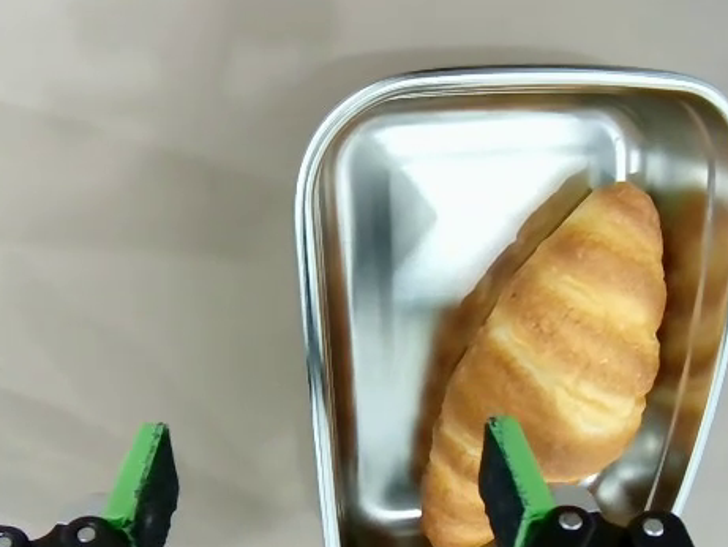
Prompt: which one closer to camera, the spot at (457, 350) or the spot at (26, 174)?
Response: the spot at (26, 174)

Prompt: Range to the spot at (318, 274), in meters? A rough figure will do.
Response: 0.18 m

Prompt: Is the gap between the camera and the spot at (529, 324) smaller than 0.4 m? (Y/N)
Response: Y

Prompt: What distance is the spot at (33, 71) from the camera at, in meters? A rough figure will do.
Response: 0.16 m

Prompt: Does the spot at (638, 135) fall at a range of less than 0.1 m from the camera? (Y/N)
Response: N

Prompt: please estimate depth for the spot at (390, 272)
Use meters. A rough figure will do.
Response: 0.19 m

